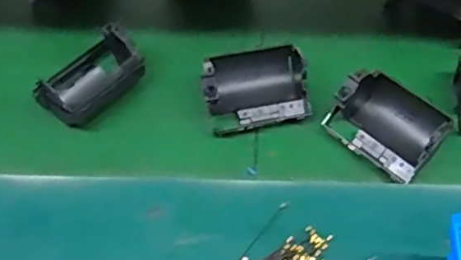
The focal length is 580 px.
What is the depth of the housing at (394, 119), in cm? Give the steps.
Edges: (338, 89), (431, 157)
Physical size ≈ 7.7 cm
Size in pixels = sqrt((431 - 338)^2 + (157 - 89)^2) = 115 px
Depth = focal length * physical size / size in pixels = 580 * 7.7 / 115 = 38.8 cm
